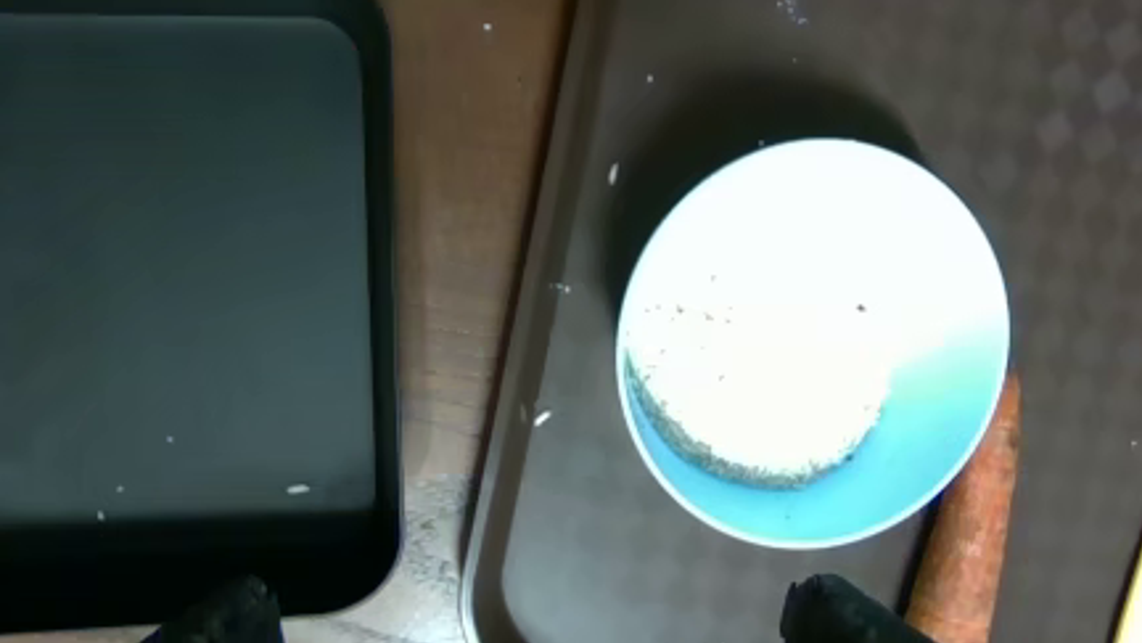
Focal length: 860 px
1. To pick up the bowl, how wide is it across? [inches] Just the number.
5
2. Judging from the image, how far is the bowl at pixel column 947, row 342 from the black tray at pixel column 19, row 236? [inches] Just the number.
11
